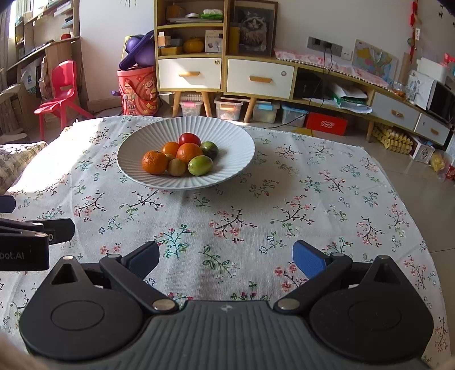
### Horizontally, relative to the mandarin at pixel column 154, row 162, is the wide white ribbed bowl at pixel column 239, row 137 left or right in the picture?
Right

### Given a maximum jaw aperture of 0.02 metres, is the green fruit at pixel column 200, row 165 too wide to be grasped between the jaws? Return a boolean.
True

